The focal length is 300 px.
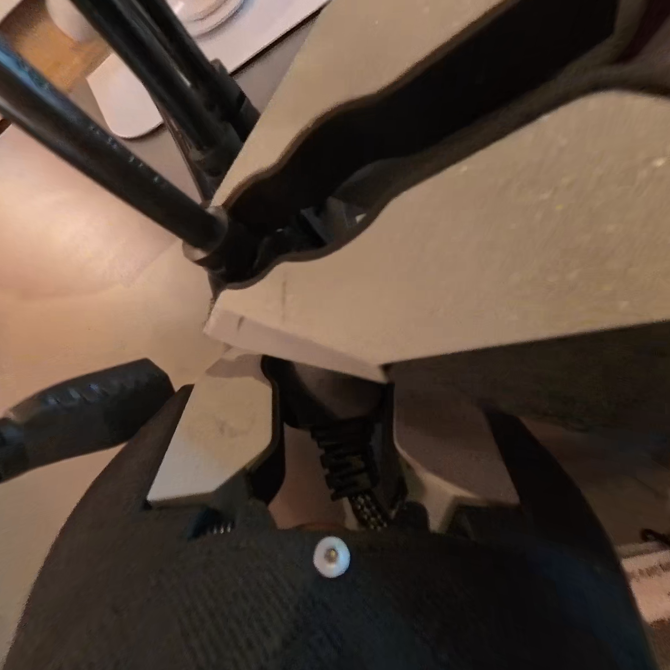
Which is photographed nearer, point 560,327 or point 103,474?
point 560,327

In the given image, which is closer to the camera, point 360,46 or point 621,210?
point 621,210

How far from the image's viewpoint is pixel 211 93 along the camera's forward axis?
89 mm

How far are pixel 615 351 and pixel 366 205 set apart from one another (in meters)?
0.07

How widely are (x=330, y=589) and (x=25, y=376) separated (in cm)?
25.2

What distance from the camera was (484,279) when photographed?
37 mm

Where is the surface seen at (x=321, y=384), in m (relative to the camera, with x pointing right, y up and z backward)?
(-0.004, -0.016, -0.097)

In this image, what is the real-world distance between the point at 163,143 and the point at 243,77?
7.4 centimetres

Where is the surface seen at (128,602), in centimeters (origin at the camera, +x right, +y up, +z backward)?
(-3.0, -3.9, -4.4)

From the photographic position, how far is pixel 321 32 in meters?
0.06

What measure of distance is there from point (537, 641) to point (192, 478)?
6.4cm

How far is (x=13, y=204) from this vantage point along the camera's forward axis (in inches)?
9.62

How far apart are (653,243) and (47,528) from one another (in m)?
0.26

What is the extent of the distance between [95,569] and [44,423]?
0.192ft

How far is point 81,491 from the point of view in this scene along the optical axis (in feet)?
0.55

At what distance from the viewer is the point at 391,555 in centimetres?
4.9

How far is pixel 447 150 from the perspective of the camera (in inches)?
1.65

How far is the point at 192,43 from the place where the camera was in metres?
0.08

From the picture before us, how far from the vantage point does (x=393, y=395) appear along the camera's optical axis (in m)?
0.09

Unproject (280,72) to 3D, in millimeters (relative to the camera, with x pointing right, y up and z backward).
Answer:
(-37, 179, -215)

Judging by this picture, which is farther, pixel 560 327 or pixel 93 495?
pixel 93 495
